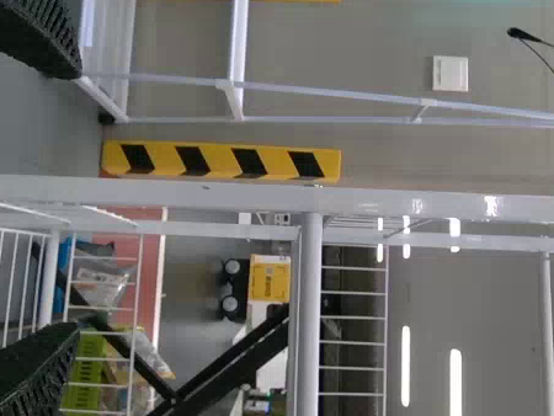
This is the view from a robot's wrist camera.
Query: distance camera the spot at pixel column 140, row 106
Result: The spot at pixel column 140, row 106 sits about 5.4ft away.
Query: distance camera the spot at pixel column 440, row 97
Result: The spot at pixel column 440, row 97 sits about 5.2ft away.
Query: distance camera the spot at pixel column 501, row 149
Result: The spot at pixel column 501, row 149 sits about 5.1ft away.
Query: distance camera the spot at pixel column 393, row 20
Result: The spot at pixel column 393, row 20 sits about 5.4ft away.
